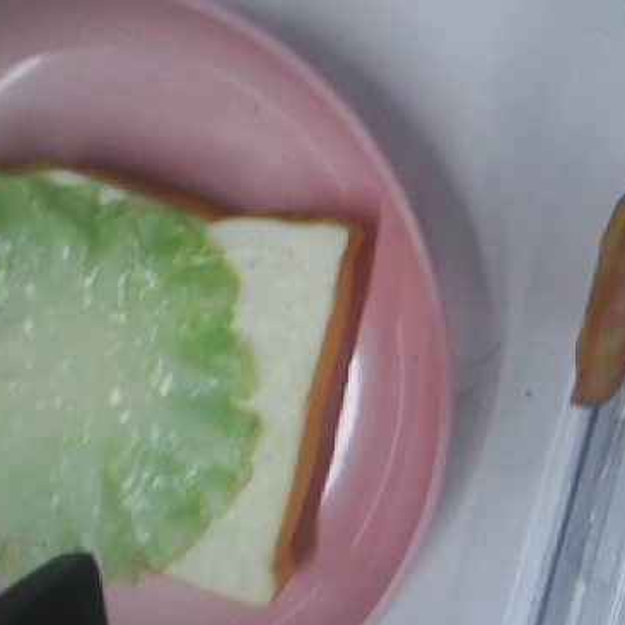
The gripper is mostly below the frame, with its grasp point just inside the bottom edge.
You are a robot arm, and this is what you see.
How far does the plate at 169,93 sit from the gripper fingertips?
That's about 18.3 centimetres.
